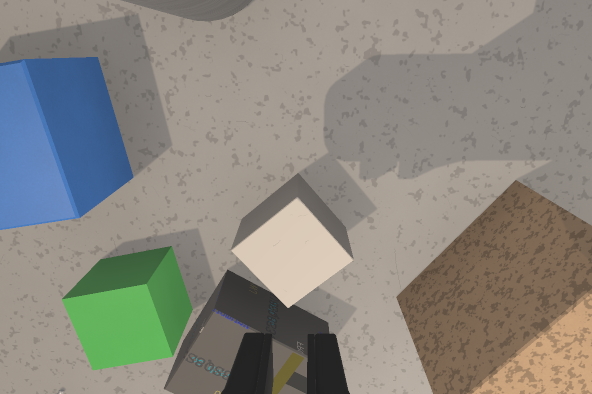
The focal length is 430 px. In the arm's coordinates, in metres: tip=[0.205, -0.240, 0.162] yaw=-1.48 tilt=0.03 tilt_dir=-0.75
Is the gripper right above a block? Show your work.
Block: at (292, 241)
Going straight down, the gripper lands at: (294, 250)
Offset right in the picture ~ -0.001 m
Offset up in the picture ~ 0.005 m
Picture right, in the arm's axes = (cos(yaw), sin(yaw)) = (cos(-1.48), sin(-1.48)) = (0.091, -0.996)
Picture up, in the arm's axes = (-sin(yaw), cos(yaw)) = (0.996, 0.091)
Move = offset right * picture right + offset up * picture up = -0.001 * (0.091, -0.996) + 0.005 * (0.996, 0.091) = (0.005, 0.001) m
Goal = tip + move = (0.205, -0.240) + (0.005, 0.001) = (0.210, -0.239) m
Distance to move = sqrt(0.005**2 + 0.001**2) = 0.005 m
Lined up (within 0.02 m)? 0.005 < 0.02, so yes
